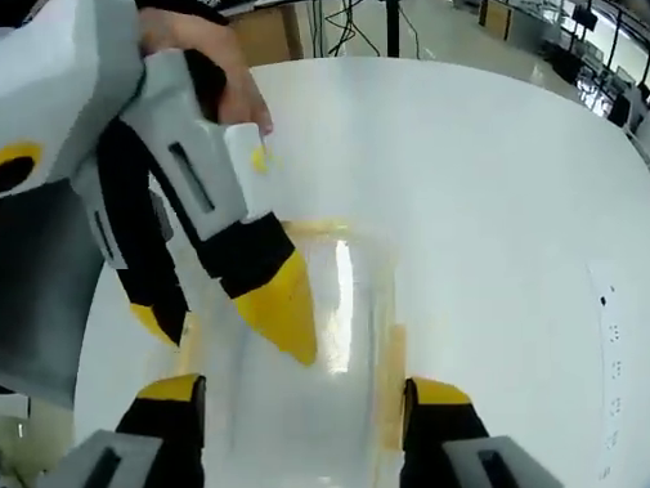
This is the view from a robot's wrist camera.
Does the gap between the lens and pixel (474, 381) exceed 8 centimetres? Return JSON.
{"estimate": true}

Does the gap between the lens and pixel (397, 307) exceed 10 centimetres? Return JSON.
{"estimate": true}

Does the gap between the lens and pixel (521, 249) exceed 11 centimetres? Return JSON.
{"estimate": true}

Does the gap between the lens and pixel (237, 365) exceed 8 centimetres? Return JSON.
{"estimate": true}

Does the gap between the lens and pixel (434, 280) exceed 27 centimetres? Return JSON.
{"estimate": false}

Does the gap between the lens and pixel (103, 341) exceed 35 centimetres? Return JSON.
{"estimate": false}

